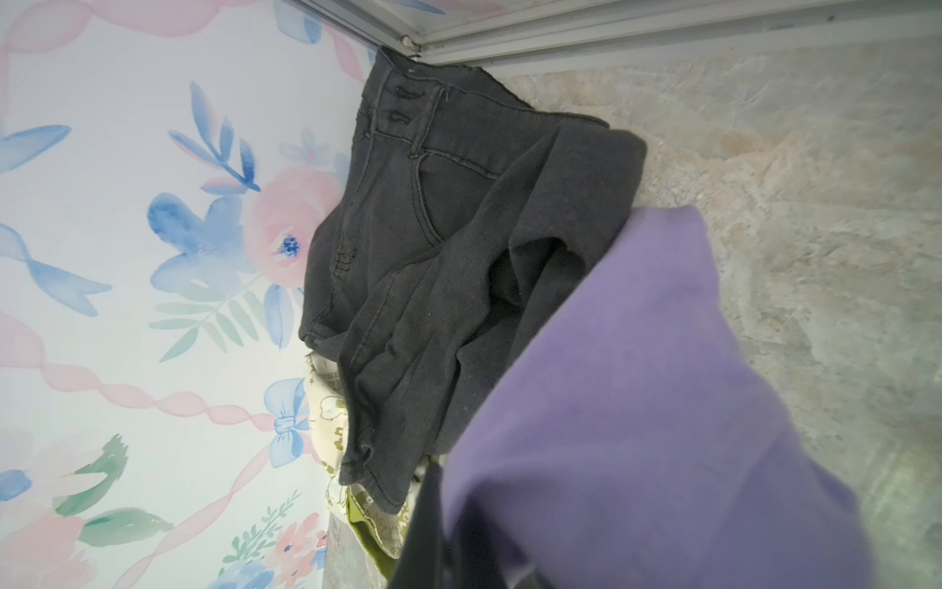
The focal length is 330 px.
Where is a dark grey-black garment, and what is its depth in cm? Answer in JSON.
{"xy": [479, 215], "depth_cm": 23.1}
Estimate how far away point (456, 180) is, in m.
0.254
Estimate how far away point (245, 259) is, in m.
0.393
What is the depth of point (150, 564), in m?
0.421
